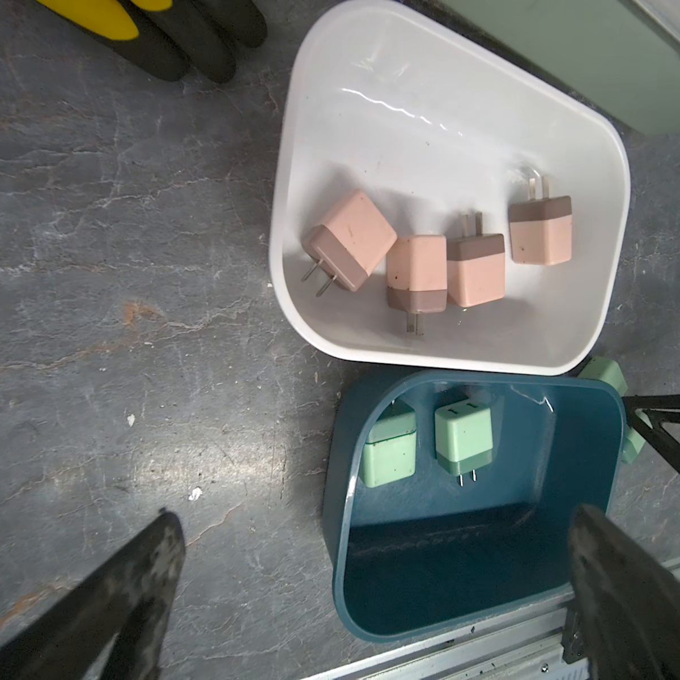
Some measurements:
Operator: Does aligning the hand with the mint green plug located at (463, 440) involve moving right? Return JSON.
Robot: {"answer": true}
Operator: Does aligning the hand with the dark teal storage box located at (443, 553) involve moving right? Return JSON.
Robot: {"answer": true}
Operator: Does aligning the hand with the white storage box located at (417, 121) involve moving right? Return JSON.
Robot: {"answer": true}
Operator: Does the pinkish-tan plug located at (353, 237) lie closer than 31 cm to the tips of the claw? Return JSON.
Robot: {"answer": true}
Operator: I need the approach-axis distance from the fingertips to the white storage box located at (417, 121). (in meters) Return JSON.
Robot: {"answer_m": 0.23}
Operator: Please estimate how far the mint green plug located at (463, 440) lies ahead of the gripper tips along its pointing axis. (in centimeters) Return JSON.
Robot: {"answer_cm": 16}
